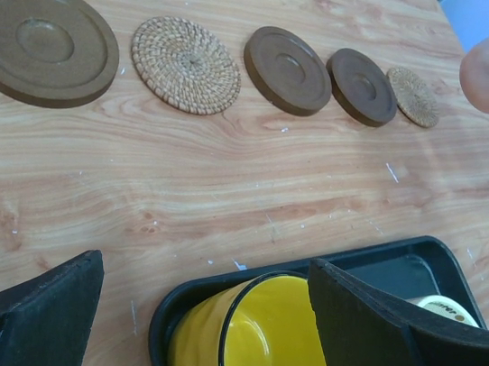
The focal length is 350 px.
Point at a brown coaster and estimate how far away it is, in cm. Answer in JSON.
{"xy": [47, 53], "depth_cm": 26.0}
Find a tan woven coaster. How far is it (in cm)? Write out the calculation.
Location: (180, 60)
Edge pixels: (143, 23), (227, 106)
Size in pixels = sqrt((227 - 143)^2 + (106 - 23)^2) = 118 px
Physical size ≈ 10.5 cm
Depth = focal length * physical size / size in pixels = 350 * 10.5 / 118 = 31.1 cm
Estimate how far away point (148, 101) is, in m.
0.294
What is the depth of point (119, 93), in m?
0.284
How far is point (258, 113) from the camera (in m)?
0.348
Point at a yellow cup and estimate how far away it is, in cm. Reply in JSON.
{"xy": [247, 360], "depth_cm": 24.5}
